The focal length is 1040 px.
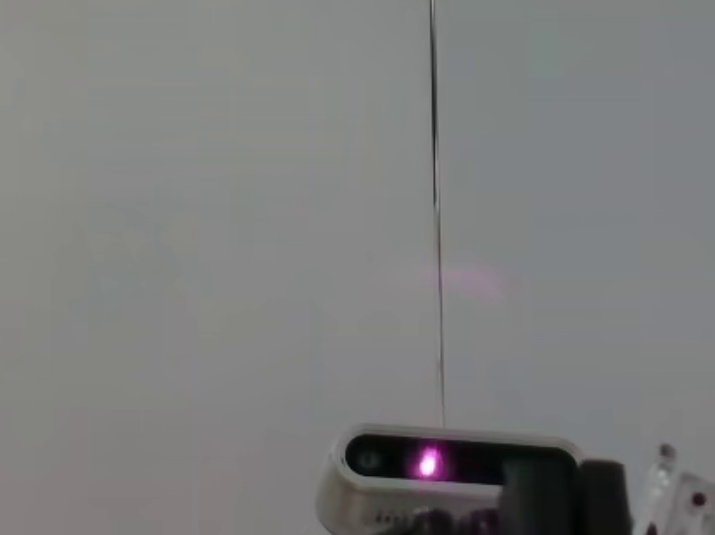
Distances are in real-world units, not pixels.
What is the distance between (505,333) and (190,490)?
0.253 metres

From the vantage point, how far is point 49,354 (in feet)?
2.572

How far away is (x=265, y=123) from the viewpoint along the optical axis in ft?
2.715

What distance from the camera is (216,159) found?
82.1 cm

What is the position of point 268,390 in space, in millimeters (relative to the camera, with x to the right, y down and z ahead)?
(-64, 90, 767)

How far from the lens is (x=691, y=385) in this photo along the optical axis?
762 mm

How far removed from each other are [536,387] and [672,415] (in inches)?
4.02

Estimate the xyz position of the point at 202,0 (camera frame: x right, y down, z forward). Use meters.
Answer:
(-0.123, -0.215, 0.858)

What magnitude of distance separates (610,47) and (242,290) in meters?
0.353

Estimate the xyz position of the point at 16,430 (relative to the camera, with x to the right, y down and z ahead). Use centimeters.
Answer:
(-24.2, 11.6, 76.9)

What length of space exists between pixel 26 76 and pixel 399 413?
39.6cm

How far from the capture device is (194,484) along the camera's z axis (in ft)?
2.464

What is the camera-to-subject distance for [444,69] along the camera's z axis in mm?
835

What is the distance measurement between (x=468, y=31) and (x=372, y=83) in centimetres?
9.0

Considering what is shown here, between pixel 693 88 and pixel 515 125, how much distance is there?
148 millimetres

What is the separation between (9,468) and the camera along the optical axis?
2.496 ft

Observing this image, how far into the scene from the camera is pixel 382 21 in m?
0.848

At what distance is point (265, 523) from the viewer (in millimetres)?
741
